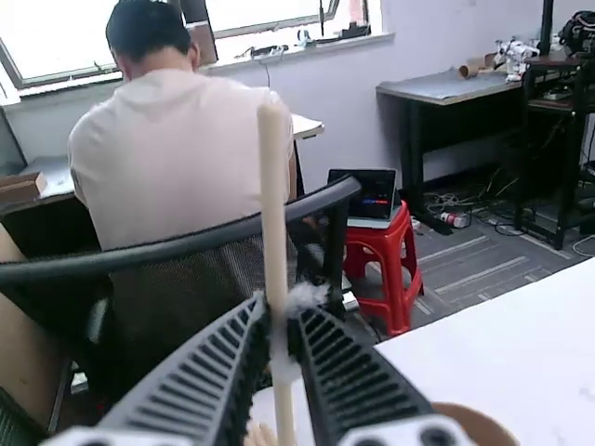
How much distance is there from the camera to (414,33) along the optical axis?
2.182 metres

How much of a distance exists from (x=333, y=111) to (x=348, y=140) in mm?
186

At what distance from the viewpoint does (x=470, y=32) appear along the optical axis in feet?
7.395

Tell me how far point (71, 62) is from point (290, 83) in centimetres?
98.4

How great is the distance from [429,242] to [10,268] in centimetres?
188.7

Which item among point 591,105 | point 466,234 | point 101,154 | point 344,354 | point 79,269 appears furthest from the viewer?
point 466,234

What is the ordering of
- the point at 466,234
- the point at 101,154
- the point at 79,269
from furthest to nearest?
the point at 466,234
the point at 101,154
the point at 79,269

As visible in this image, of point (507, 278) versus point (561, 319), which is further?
point (507, 278)

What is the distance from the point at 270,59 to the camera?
2038 mm

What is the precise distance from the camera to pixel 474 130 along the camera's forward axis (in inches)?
88.68

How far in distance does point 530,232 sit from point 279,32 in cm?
157.4

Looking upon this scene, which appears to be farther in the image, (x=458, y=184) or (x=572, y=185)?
(x=458, y=184)

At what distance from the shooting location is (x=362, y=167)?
2385 millimetres

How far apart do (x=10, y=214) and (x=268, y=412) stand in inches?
47.39

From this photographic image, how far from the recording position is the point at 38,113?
5.810 ft

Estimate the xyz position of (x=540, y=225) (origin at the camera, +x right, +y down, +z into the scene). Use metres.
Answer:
(1.160, 0.004, 2.016)

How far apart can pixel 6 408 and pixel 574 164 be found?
2116mm

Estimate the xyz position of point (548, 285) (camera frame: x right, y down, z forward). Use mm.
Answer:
(339, 83, 572)

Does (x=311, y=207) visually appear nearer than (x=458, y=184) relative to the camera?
Yes

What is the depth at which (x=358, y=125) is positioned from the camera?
7.494ft

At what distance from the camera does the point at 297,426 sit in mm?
439

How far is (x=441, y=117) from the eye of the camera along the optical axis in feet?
7.135

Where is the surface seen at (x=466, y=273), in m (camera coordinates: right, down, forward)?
(0.726, 0.212, 1.815)
